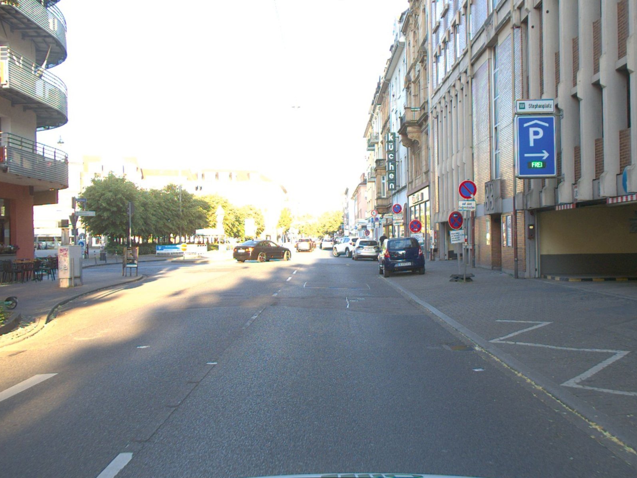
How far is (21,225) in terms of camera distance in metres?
26.6

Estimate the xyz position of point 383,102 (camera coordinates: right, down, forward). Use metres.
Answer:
(6.98, -14.00, 69.00)

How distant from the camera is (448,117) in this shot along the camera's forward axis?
32.8m

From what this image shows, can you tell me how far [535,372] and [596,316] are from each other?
4463 mm

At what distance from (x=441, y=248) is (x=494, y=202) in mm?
13099

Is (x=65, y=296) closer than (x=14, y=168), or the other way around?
(x=65, y=296)

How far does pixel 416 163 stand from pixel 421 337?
3602cm

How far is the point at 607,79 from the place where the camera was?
1433 cm

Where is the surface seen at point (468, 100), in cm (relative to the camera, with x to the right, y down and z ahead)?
(679, -596, 2891)

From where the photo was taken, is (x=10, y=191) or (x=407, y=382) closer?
(x=407, y=382)

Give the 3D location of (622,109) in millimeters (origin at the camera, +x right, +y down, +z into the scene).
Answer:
(6862, -2782, 14288)

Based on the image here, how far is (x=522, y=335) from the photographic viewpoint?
1007cm

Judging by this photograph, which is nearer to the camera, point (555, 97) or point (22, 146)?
point (555, 97)

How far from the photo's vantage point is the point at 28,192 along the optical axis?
27.0 meters

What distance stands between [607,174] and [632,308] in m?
3.55

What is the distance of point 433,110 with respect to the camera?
36772 mm

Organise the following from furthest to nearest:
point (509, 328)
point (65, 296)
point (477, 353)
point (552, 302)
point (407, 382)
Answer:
point (65, 296), point (552, 302), point (509, 328), point (477, 353), point (407, 382)

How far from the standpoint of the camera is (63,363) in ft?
28.3

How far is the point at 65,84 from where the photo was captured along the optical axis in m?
27.9

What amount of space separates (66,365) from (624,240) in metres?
18.5

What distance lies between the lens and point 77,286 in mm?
22971

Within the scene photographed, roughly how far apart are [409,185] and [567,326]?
3944cm

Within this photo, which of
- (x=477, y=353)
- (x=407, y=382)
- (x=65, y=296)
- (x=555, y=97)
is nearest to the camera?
(x=407, y=382)
